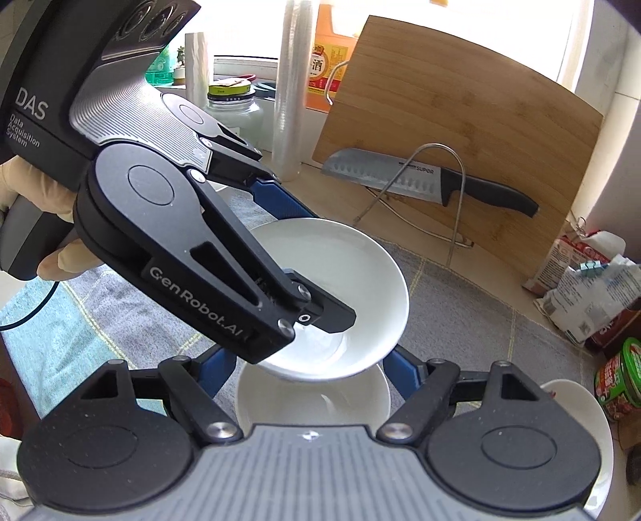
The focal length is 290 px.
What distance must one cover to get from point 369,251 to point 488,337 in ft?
0.784

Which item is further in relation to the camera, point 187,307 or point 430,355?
point 430,355

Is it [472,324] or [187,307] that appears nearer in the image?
[187,307]

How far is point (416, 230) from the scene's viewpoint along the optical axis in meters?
0.418

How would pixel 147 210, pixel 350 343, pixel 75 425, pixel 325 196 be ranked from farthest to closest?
pixel 325 196
pixel 350 343
pixel 147 210
pixel 75 425

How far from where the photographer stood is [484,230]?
12.82 inches

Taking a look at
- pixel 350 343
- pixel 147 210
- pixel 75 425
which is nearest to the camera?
pixel 75 425

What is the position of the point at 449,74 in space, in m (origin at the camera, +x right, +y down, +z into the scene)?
(0.180, -0.255, 0.289)

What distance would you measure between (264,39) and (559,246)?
731 millimetres

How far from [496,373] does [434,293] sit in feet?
0.920

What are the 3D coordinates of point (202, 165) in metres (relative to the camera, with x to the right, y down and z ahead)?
(-0.045, -0.045, 0.113)

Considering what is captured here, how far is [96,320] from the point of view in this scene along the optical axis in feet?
0.835

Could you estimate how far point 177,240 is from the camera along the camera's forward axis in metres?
0.074

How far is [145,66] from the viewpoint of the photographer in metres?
0.100

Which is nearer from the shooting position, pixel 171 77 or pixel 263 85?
pixel 263 85

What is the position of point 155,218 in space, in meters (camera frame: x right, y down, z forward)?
(-0.042, -0.015, 0.072)

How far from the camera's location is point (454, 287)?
350 mm

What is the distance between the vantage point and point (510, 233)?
12.12 inches

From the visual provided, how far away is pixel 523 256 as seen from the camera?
1.002 feet

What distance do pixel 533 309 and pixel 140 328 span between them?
502 mm

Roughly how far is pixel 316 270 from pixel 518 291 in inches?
13.99

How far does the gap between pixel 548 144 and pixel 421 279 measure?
9.75 inches

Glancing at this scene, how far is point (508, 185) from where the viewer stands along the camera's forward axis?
0.926ft
